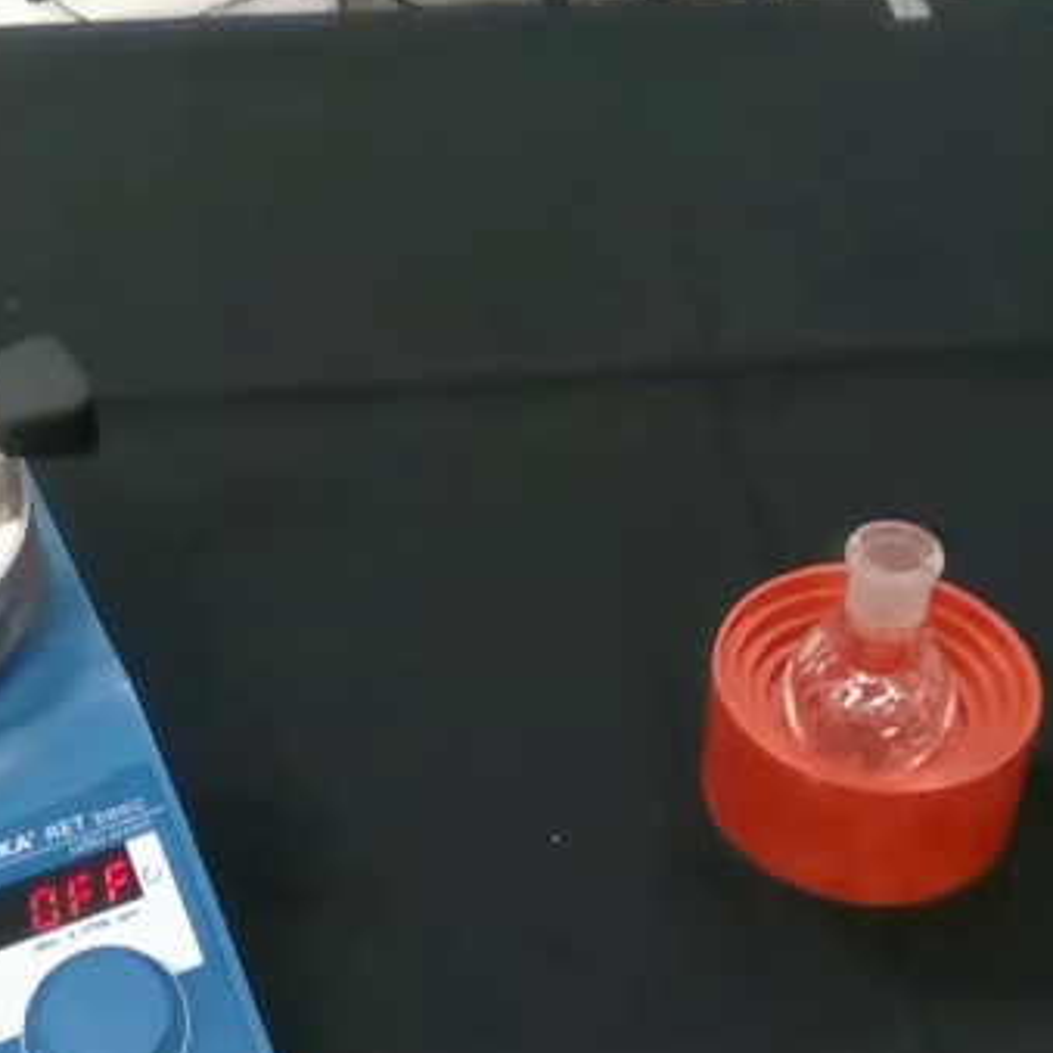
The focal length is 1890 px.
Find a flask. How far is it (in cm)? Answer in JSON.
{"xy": [880, 663], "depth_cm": 55.0}
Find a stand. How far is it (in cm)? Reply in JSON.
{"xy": [874, 806], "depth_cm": 53.1}
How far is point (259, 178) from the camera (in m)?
0.878
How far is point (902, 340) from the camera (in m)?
0.772
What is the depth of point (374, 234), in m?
0.842
